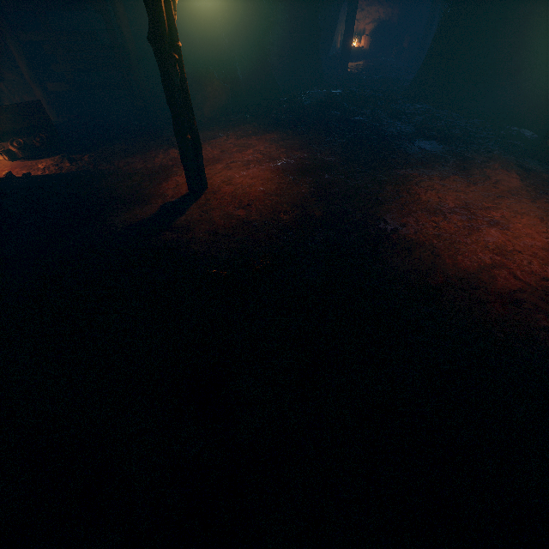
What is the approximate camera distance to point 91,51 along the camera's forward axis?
9.02 metres

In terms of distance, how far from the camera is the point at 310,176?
7602mm

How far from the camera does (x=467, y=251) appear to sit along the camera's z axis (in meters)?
5.61

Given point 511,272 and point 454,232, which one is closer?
point 511,272

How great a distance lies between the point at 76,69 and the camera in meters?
9.31

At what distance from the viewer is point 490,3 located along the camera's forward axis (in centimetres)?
966

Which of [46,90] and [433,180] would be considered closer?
[433,180]

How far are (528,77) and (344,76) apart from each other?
8.12m

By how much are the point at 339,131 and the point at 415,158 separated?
2.84 metres

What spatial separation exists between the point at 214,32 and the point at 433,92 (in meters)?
9.22

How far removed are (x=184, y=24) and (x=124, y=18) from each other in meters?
2.46

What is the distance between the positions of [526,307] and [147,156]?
9.91 meters

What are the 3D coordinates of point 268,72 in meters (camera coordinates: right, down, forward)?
(-0.28, -8.69, 11.80)

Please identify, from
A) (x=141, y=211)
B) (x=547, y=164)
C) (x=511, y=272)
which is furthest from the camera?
(x=547, y=164)

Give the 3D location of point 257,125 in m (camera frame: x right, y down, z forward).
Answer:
(-0.62, -5.50, 10.14)

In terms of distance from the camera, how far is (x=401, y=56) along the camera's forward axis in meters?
17.8

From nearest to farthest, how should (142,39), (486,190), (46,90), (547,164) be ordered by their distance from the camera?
(486,190) → (547,164) → (46,90) → (142,39)

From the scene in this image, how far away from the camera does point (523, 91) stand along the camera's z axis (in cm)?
1026

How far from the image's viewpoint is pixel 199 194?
23.0ft

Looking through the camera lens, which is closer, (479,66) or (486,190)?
(486,190)

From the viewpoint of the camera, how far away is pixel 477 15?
9.88 metres

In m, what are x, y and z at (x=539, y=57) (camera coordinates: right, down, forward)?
(9.54, -7.79, 9.87)

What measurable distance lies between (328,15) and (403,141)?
29.3 feet
